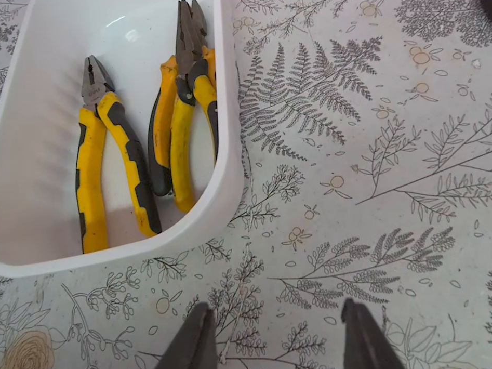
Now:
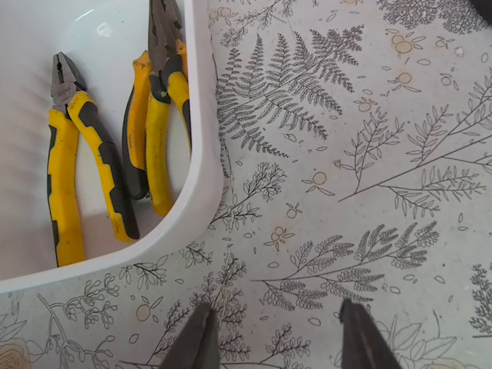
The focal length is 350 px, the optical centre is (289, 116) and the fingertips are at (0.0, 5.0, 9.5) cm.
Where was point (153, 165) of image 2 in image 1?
[176, 163]
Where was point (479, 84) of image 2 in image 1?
out of view
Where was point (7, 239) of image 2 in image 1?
[37, 228]
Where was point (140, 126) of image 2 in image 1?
[166, 126]
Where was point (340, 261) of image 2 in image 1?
[356, 262]
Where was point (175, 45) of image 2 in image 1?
[201, 51]
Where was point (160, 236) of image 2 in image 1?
[181, 230]
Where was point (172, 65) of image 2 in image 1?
[198, 69]
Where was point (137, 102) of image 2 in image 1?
[164, 103]
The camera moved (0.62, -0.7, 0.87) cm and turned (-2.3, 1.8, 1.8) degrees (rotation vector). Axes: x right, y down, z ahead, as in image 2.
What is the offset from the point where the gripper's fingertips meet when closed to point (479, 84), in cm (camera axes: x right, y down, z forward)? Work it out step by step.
In image 1: out of view, so can't triangulate
Depth ≈ 22.2 cm
Right of the camera = (x - centre x) × depth / focal length = (479 - 289) × 22.2 / 350 = 12.1 cm
Down from the camera = (y - centre y) × depth / focal length = (84 - 116) × 22.2 / 350 = -2.0 cm
Offset = (right, down, depth) - fingertips = (12.1, -2.0, 22.2) - (0.0, 5.0, 9.5) = (12.1, -7.0, 12.7) cm
If I closed now, would that point be between the fingertips? no
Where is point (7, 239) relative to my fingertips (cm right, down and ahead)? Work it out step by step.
In image 1: (37, 228)
Lens distortion: small
Without the rotation = (37, 228) rotated by (2.3, -1.8, -1.8) degrees = (27, 223)
Disparity in x = 27 - 7 = 20 px
Pixels from centre = 27 - 289 = -262 px
Depth = (focal length × move right - pixels from centre × move ahead) / disparity = (350 × 0.62 - (-262) × 0.87) / 20 = (217 - (-227.94)) / 20 = 444.94 / 20 = 22.2 cm
Right of the camera ≈ -17.9 cm
Down from the camera ≈ 7.3 cm
Offset = (right, down, depth) - fingertips = (-17.9, 7.3, 22.2) - (0.0, 5.0, 9.5) = (-17.9, 2.3, 12.7) cm
If I closed now, would that point be between the fingertips? no
